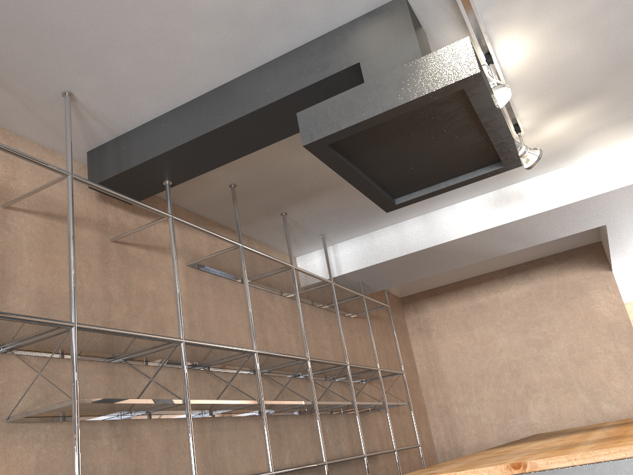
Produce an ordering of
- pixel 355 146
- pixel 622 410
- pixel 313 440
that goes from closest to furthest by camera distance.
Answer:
pixel 355 146 → pixel 313 440 → pixel 622 410

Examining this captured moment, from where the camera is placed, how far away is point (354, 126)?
180cm

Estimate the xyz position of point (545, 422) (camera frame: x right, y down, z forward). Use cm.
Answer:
(222, 180, 578)

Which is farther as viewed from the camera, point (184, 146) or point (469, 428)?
point (469, 428)

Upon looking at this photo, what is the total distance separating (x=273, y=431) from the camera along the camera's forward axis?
3537 millimetres

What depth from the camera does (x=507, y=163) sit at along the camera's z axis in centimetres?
224

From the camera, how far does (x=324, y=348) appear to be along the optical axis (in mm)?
4542

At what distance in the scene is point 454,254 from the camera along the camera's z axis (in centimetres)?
438

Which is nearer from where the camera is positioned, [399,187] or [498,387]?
[399,187]

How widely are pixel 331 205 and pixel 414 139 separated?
1784mm

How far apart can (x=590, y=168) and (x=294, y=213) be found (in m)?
1.89

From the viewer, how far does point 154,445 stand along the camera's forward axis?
2.64 metres

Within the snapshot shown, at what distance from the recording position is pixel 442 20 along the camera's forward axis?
2.28 metres

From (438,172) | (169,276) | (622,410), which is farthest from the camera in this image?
(622,410)

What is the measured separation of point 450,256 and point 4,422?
3.20 metres

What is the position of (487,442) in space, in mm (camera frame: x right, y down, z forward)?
(1718, 2057, 5969)

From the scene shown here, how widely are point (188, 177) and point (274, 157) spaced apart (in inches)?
20.7

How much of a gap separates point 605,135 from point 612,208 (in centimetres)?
72

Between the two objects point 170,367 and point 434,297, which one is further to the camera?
point 434,297

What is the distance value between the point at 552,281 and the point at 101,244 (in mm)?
4779

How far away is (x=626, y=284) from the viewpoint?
660cm

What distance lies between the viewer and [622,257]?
5.36 m

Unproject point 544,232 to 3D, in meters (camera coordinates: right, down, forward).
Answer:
(1.63, -0.03, 4.25)
